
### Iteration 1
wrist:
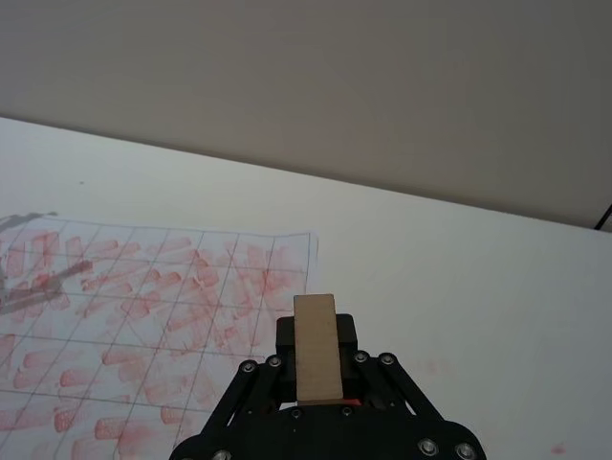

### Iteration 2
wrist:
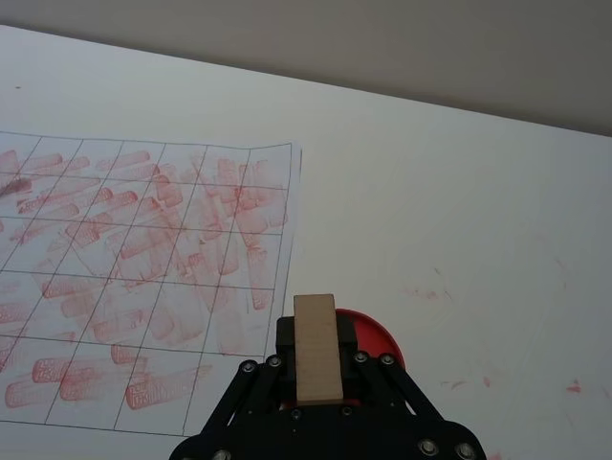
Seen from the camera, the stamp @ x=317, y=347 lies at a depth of 14 centimetres.
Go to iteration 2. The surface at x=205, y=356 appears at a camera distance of 19 centimetres.
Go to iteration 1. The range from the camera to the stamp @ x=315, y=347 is 14 centimetres.
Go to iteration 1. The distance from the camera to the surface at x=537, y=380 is 25 centimetres.
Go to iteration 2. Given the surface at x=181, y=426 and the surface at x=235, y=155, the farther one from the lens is the surface at x=235, y=155.
